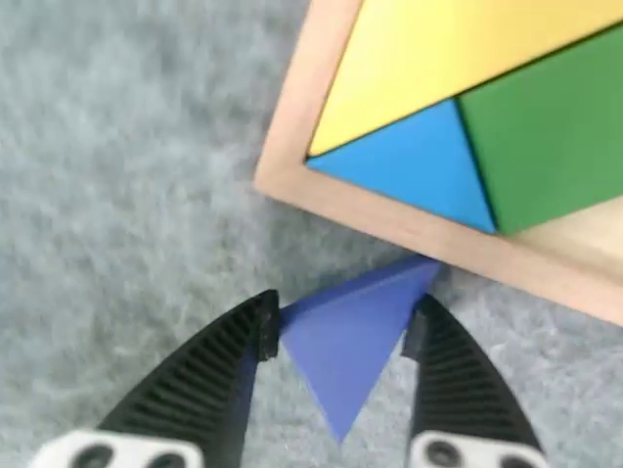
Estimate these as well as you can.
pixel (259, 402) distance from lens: 15.5 cm.
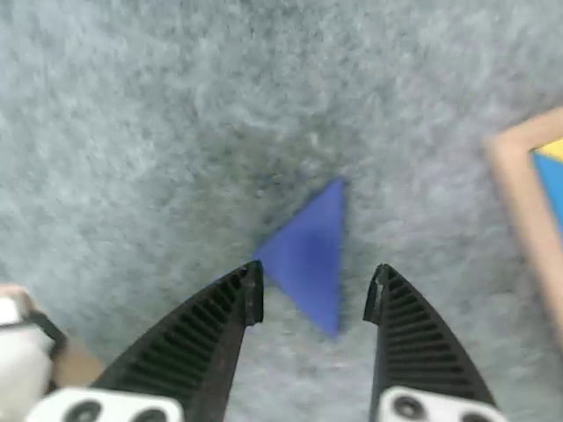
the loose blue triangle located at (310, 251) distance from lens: 17.0 cm.
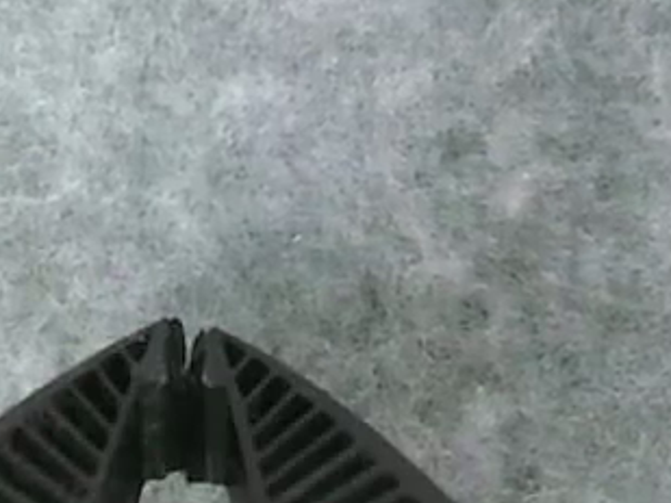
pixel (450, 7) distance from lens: 16.8 cm.
